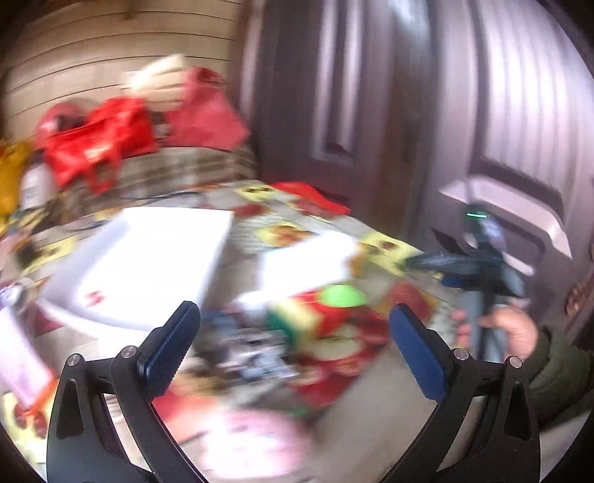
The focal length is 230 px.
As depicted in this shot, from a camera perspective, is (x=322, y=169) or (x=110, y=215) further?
(x=322, y=169)

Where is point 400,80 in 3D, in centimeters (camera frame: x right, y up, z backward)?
(34.9, 53.3, -54.7)

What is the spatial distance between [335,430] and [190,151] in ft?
2.752

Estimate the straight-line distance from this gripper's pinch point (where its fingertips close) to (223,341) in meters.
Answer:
0.166

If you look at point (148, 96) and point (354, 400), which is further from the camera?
point (148, 96)

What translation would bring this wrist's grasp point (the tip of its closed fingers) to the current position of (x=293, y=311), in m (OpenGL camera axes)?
(-0.001, -0.041, -0.117)

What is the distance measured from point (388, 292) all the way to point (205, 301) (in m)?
0.292

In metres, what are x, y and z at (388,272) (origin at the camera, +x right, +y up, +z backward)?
(0.181, -0.056, -0.412)

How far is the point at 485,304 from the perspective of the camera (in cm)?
16.6

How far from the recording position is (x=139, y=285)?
0.981 ft

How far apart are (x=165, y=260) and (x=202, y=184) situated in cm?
48.1

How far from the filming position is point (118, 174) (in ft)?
1.849

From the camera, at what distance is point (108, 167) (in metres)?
0.511

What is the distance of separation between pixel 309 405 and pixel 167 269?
0.306 meters

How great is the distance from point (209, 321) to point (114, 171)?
61.9 cm

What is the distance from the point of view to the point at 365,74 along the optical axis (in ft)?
2.065

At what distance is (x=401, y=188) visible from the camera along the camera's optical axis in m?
0.658

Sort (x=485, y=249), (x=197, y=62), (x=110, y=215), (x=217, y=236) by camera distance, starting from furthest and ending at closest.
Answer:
(x=197, y=62) > (x=110, y=215) > (x=217, y=236) > (x=485, y=249)

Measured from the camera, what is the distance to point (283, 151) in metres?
0.958

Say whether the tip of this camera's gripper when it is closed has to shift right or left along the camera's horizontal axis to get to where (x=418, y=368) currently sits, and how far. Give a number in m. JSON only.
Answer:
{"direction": "right", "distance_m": 0.049}

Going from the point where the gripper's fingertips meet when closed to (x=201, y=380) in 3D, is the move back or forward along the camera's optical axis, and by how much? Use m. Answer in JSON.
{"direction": "forward", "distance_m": 0.064}

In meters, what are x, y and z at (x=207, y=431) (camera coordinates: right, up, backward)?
(-0.079, -0.172, -0.144)

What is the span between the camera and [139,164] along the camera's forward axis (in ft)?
1.992

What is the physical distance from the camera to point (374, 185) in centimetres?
73.4

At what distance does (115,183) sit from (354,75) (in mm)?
923

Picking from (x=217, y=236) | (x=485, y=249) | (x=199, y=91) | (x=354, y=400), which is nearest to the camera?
(x=354, y=400)

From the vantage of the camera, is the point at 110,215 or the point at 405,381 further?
the point at 110,215
